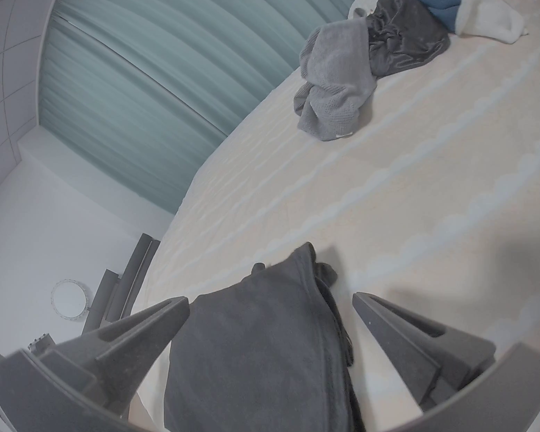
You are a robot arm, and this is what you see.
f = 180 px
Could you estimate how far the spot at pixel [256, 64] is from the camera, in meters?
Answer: Approx. 1.036 meters.
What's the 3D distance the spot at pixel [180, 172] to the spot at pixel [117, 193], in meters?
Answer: Approx. 1.091 meters.
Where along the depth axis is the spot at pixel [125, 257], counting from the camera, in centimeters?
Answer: Approx. 206.7 centimeters.
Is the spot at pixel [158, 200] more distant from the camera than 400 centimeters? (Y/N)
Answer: N.
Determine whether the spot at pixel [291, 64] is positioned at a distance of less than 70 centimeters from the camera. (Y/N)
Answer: N.
